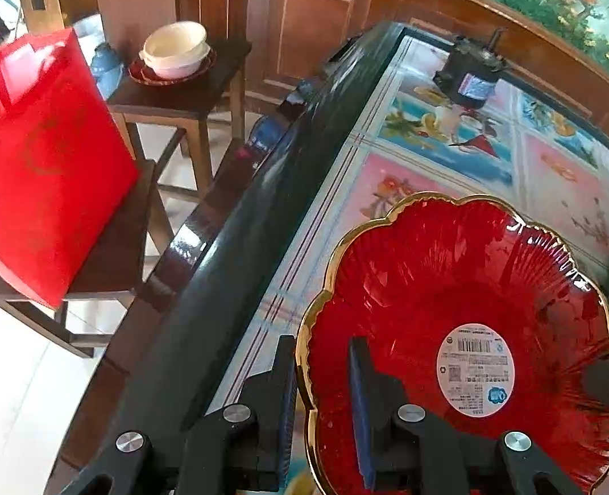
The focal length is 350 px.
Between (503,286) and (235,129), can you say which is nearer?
(503,286)

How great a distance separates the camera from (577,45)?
69.1 centimetres

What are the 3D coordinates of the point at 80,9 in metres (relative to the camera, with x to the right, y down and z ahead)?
(-1.097, -1.164, 1.145)

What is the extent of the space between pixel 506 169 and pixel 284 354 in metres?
0.266

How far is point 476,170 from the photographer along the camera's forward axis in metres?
0.259

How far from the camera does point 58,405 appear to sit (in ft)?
2.304

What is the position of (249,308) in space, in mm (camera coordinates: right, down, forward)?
(-29, 31, 178)

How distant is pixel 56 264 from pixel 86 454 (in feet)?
1.105

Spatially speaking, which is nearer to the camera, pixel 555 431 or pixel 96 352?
pixel 555 431

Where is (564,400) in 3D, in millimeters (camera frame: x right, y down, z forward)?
(132, 76, 130)

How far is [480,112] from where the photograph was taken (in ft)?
1.021

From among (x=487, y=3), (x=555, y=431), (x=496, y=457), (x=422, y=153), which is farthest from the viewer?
(x=487, y=3)

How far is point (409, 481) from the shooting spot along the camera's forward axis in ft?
0.207

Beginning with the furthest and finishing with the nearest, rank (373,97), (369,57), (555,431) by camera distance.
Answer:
(369,57)
(373,97)
(555,431)

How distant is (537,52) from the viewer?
2.483ft

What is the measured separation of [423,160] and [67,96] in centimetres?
35.5

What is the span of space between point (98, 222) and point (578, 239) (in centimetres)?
56.7

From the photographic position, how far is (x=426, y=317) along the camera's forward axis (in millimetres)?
155

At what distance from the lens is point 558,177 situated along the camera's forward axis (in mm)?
279

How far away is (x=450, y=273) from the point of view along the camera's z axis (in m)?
0.164

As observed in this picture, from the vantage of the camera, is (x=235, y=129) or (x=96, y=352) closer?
(x=96, y=352)

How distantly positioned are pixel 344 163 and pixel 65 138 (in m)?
0.301

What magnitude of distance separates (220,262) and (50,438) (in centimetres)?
93.7
